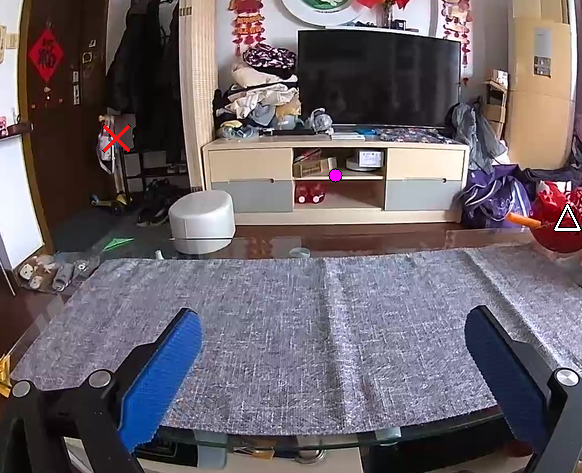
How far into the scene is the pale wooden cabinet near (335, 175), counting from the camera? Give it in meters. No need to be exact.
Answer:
1.8 m
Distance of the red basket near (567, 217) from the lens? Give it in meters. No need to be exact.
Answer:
0.6 m
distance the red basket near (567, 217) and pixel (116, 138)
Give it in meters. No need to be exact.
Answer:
2.5 m
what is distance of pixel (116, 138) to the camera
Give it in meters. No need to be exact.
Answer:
2.0 m
